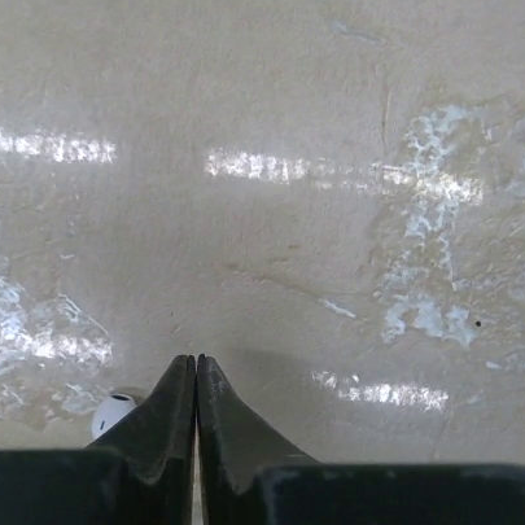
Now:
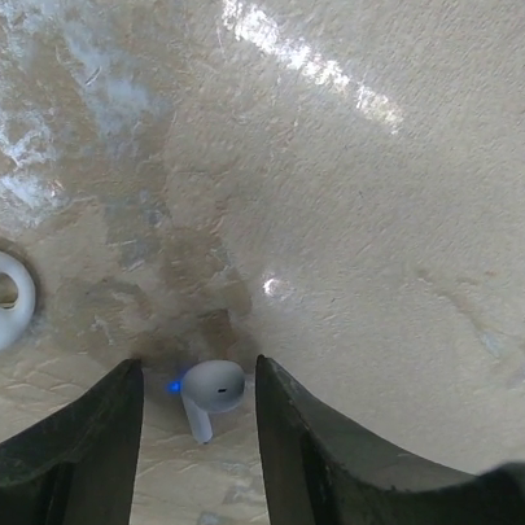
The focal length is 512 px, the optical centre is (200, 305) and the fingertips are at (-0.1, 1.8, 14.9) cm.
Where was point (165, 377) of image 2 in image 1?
[72, 422]
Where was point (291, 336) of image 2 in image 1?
[153, 356]
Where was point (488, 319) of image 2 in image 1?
[320, 286]
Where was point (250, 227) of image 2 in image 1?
[81, 279]
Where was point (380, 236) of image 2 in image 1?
[180, 250]
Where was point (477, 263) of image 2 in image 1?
[276, 242]
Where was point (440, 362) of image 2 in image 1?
[301, 340]
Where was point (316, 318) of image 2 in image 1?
[167, 333]
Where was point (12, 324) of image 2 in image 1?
out of view
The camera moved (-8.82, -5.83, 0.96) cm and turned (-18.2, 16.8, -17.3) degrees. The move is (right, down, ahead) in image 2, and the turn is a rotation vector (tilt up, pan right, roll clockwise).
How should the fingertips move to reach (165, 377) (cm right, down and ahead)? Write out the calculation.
In image 1: (72, 422)
Lens distortion: small
With the camera's turn undone = (72, 422) rotated by (18.2, -16.8, 17.3) degrees = (-110, 189)
Shift in x = -110 − 165 = -275 px
Pixels from centre = -110 − 200 = -310 px
Depth = (focal length × move right − pixels from centre × move ahead) / shift = (512 × (-8.82) − (-310) × 0.96) / (-275) = (-4515.84 − (-297.6)) / (-275) = -4218.24 / (-275) = 15.3 cm
Right of the camera = (x − centre x) × depth / focal length = (165 − 200) × 15.3 / 512 = -1.0 cm
Down from the camera = (y − centre y) × depth / focal length = (377 − 305) × 15.3 / 512 = 2.2 cm
Offset = (right, down, depth) − fingertips = (-1.0, 2.2, 15.3) − (-0.1, 1.8, 14.9) = (-0.9, 0.4, 0.4) cm
Would closing now pinch that exact spot? yes
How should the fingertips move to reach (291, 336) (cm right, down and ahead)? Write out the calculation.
In image 1: (153, 356)
Lens distortion: small
With the camera's turn undone = (153, 356) rotated by (18.2, -16.8, 17.3) degrees = (2, 147)
Shift in x = 2 − 291 = -289 px
Pixels from centre = 2 − 200 = -198 px
Depth = (focal length × move right − pixels from centre × move ahead) / shift = (512 × (-8.82) − (-198) × 0.96) / (-289) = (-4515.84 − (-190.08)) / (-289) = -4325.76 / (-289) = 15.0 cm
Right of the camera = (x − centre x) × depth / focal length = (291 − 200) × 15.0 / 512 = 2.7 cm
Down from the camera = (y − centre y) × depth / focal length = (336 − 305) × 15.0 / 512 = 0.9 cm
Offset = (right, down, depth) − fingertips = (2.7, 0.9, 15.0) − (-0.1, 1.8, 14.9) = (2.8, -0.9, 0.1) cm
Would closing now pinch that exact spot? maybe
